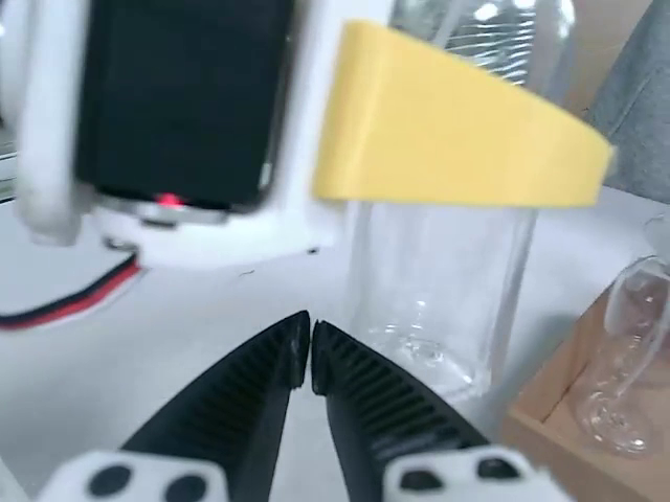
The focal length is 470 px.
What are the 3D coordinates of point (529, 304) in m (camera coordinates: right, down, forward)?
(0.134, 0.039, 0.342)

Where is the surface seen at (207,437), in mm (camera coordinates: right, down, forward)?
(-24, 33, 85)

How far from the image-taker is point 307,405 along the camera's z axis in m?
0.272

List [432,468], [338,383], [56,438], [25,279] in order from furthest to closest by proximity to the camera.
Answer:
[25,279] → [56,438] → [338,383] → [432,468]

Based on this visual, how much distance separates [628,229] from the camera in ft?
1.357

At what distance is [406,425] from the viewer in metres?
0.090

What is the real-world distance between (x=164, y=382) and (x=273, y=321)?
8.2cm

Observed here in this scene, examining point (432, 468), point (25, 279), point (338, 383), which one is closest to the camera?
point (432, 468)

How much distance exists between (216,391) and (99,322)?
10.96 inches

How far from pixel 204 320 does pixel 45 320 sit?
0.374 ft

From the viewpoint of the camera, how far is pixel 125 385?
11.31 inches

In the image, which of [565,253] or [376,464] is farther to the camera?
[565,253]

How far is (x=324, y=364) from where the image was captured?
0.118m

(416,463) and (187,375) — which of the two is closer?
(416,463)

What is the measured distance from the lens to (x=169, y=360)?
1.001ft

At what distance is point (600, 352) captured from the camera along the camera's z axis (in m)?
0.287

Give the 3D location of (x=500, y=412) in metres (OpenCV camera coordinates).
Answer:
(0.087, 0.089, 0.263)

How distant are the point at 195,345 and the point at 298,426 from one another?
0.325 feet

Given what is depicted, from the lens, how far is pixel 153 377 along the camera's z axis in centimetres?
29.4

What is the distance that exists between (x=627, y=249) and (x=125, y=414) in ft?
1.282

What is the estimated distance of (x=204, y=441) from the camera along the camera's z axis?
84 millimetres

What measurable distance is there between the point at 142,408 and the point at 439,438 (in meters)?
0.238
